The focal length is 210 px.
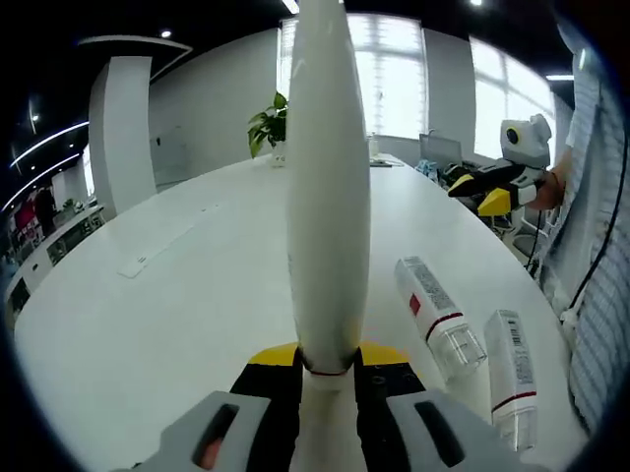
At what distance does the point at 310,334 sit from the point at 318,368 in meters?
0.02

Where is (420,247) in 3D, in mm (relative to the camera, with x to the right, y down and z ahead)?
(132, -1, 262)

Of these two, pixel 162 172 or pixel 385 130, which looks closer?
pixel 385 130

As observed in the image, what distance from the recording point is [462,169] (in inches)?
51.83

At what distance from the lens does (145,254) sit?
0.26m

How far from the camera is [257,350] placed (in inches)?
5.36

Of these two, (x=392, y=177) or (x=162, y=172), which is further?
(x=162, y=172)

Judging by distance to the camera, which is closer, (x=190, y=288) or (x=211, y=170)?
(x=190, y=288)

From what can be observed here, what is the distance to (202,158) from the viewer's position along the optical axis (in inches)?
90.02

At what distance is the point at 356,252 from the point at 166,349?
176mm

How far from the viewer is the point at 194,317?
159mm

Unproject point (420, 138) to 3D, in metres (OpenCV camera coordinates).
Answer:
(0.867, -0.987, 1.527)

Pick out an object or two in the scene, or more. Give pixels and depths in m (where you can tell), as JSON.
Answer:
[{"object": "potted plant", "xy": [268, 126], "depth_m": 0.834}, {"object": "tall white tube", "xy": [328, 187], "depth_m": 0.056}, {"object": "barcode", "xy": [515, 336]}, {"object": "white table", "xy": [177, 295], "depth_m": 0.181}]

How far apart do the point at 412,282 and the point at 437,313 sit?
0.129ft

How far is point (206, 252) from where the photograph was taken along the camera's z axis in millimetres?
259

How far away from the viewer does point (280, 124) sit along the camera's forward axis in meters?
0.82

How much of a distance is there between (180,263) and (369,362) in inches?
10.52

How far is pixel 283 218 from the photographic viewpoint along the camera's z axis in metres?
0.35
